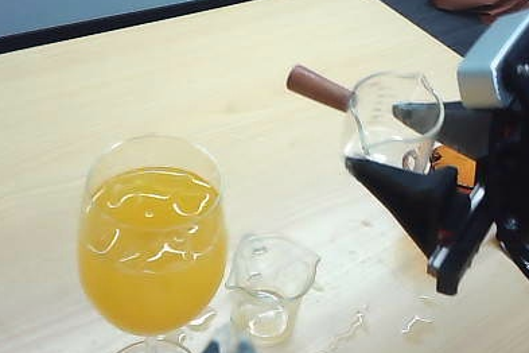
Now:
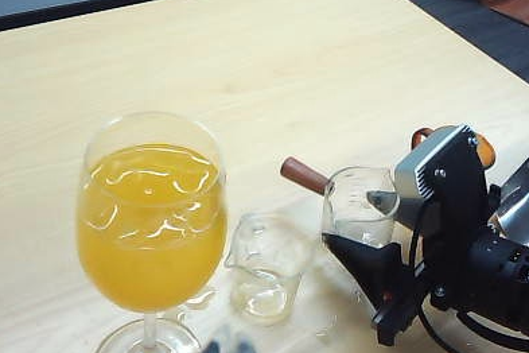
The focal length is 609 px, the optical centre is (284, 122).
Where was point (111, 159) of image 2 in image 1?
[112, 183]
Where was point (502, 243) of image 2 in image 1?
moved
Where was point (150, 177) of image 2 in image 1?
[150, 200]
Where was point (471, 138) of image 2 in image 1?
moved
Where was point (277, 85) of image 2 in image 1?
[277, 105]
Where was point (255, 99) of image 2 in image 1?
[255, 118]
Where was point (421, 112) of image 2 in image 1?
hidden
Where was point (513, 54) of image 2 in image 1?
hidden
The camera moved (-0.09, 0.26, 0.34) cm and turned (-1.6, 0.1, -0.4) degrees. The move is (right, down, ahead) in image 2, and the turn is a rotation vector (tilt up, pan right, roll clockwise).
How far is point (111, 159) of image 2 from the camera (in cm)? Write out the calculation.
In image 1: (112, 183)
Lens distortion: small
With the camera's turn undone = (112, 183) rotated by (1.6, -0.1, 0.4) degrees = (111, 165)
Shift in y = 165 - 159 = 6 px, too small to triangulate
Depth ≈ 29.6 cm
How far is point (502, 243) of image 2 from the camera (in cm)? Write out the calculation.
In image 1: it moved, so can't triangulate
Depth ≈ 41.7 cm
